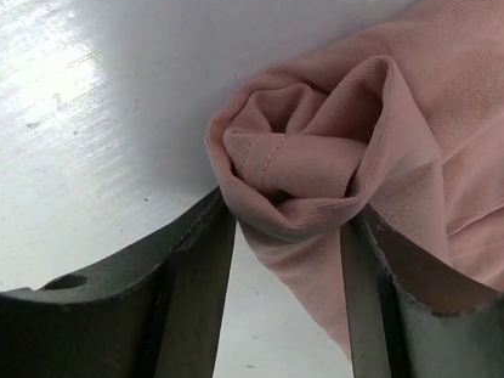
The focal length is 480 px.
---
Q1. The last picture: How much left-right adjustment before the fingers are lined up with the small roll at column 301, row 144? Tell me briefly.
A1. Should be 0.2 inches to the right.

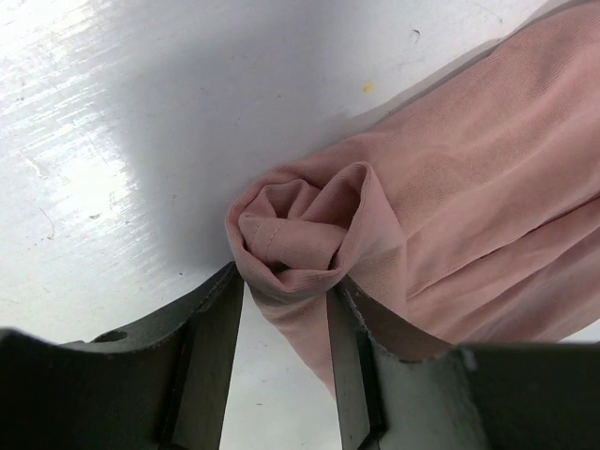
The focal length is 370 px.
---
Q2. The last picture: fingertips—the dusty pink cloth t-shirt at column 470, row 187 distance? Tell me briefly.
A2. Looks like 3.2 inches.

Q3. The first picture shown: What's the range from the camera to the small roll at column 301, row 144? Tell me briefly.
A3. It's about 5.0 inches away.

